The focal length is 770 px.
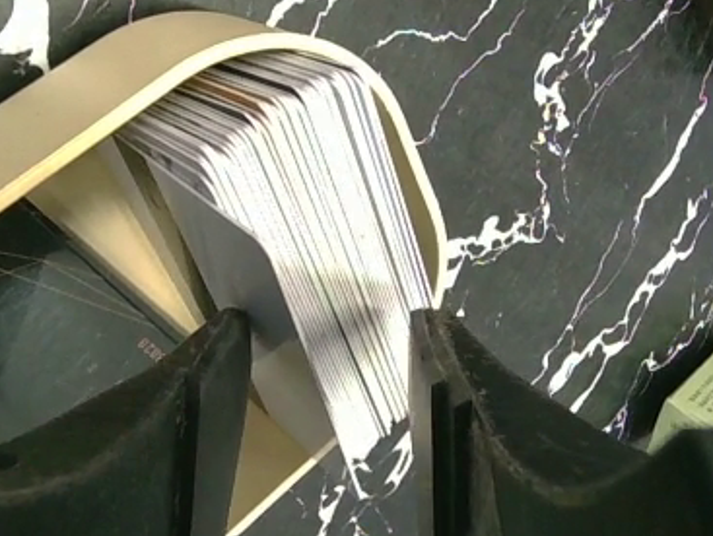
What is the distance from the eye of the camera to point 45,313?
17.8 centimetres

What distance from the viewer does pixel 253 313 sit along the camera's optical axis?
15.0cm

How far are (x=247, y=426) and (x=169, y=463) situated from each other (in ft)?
0.35

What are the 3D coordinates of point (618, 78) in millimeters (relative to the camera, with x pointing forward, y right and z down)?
(271, 95, -68)

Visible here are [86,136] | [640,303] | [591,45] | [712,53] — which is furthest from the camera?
[640,303]

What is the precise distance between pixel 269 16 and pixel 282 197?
69 millimetres

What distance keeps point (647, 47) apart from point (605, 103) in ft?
0.09

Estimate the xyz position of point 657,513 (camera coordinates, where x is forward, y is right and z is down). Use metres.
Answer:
(0.042, 0.016, 0.013)

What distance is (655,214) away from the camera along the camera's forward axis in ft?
1.07

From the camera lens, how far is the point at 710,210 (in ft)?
1.16

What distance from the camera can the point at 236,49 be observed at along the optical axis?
0.13 m

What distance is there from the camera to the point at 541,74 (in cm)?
24.5

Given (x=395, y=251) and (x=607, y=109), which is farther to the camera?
(x=607, y=109)

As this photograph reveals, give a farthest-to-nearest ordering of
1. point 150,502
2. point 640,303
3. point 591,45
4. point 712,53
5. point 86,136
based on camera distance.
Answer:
point 640,303 > point 712,53 > point 591,45 > point 86,136 > point 150,502

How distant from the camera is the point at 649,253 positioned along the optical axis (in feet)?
1.10

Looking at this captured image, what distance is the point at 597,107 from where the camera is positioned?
271 millimetres

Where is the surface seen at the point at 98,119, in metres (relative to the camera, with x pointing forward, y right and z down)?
(0.123, -0.042, -0.024)

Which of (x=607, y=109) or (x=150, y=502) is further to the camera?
(x=607, y=109)

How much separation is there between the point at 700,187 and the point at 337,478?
0.682 ft

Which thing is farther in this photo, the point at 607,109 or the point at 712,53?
the point at 712,53

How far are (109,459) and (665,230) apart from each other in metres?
0.31

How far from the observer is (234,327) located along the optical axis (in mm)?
129

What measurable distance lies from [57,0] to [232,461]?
9.7 centimetres
